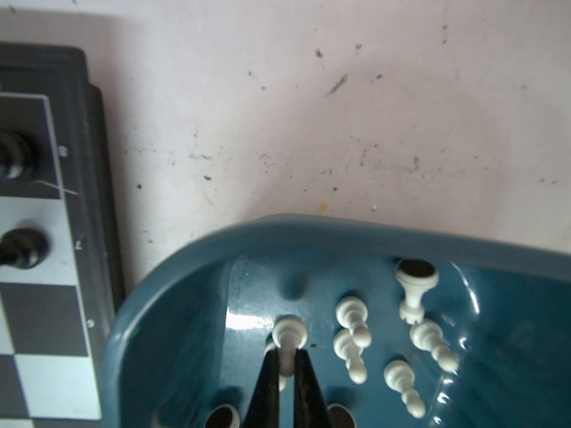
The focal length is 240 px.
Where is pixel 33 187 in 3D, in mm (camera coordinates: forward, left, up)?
(96, 100, 10)

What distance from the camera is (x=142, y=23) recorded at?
10.3 cm

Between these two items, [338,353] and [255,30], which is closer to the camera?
[255,30]

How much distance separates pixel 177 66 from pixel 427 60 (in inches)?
4.21

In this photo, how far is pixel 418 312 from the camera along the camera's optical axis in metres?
0.12

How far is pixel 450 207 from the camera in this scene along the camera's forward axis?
4.65 inches

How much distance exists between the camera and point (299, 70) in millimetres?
107

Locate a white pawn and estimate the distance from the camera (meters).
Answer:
(289, 332), 0.103 meters

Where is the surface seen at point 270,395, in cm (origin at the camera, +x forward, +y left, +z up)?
(6.6, 0.4, -4.8)

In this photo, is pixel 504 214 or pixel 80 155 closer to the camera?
pixel 80 155

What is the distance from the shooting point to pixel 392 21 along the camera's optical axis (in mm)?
103

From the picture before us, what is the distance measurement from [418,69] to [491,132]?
0.145 feet

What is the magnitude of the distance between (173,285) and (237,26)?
10.1 centimetres

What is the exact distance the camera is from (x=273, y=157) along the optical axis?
113 millimetres

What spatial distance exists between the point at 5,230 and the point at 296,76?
13.6cm

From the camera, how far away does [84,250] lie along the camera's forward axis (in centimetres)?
10.1

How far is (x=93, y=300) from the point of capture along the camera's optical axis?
0.11 m

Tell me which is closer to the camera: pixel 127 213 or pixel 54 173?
pixel 54 173
